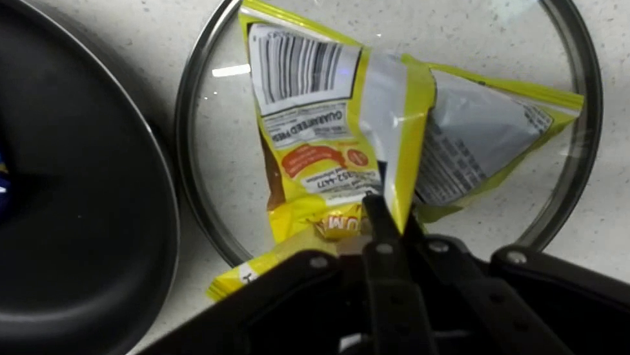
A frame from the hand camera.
Q1. depth check: the point at (129,286) vs the point at (193,11), which is farther
A) the point at (129,286)
B) the point at (193,11)
A1. A)

Q2. depth check: the point at (224,102) vs the point at (387,88), which is farther
A) the point at (387,88)
B) the point at (224,102)
A2. B)

Q3. depth check: the point at (91,56) vs the point at (590,85), which is farther
A) the point at (91,56)
B) the point at (590,85)
A3. B)

Q4. If I'm looking through this camera, how far away is the point at (572,158)?
A) 33 cm
B) 294 cm
C) 69 cm
D) 142 cm
A4. A)

